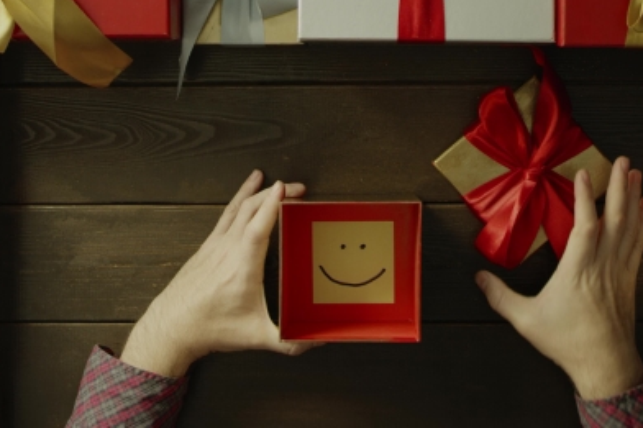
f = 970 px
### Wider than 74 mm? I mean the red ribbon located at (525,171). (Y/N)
Y.

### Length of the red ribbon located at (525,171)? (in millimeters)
177

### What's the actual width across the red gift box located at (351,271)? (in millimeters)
110

